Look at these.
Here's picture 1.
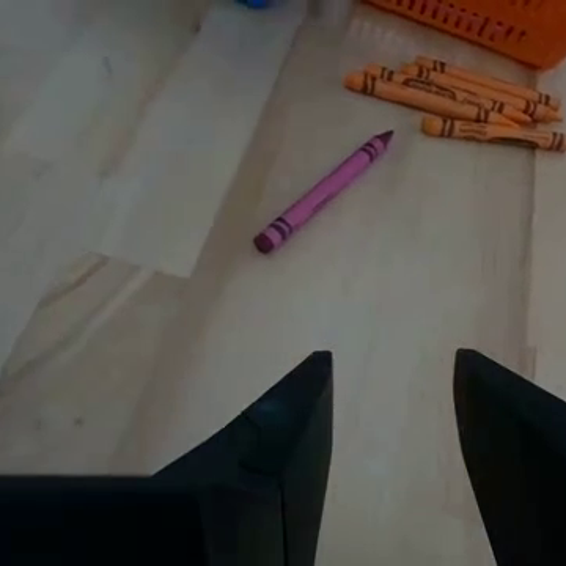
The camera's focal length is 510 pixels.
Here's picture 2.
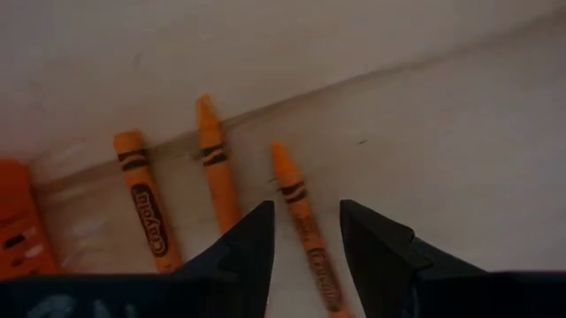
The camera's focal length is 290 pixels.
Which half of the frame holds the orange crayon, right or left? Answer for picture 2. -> left
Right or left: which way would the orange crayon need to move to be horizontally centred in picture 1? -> left
